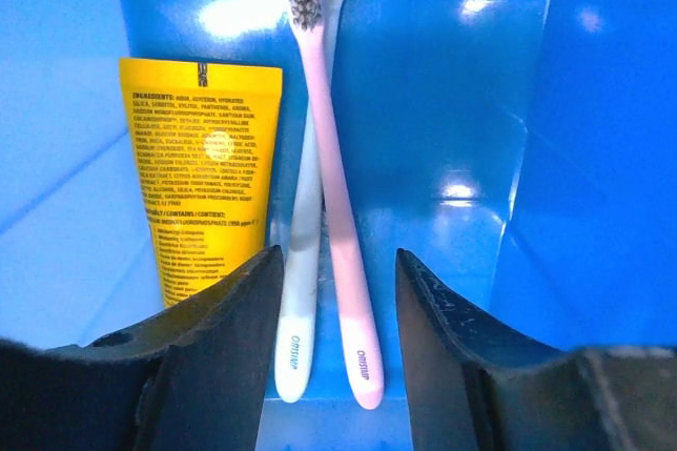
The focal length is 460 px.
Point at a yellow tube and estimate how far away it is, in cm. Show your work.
Location: (201, 106)
Endpoints: (140, 182), (269, 182)
Size in pixels = 269 - 140 = 129 px
Real size ≈ 3.9 cm
Distance = focal length * real size / size in pixels = 460 * 3.9 / 129 = 13.9 cm
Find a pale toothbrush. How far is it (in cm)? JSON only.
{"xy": [362, 351], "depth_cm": 17.8}
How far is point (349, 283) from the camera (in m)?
0.165
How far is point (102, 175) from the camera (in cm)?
12.1
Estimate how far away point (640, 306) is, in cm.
9.8
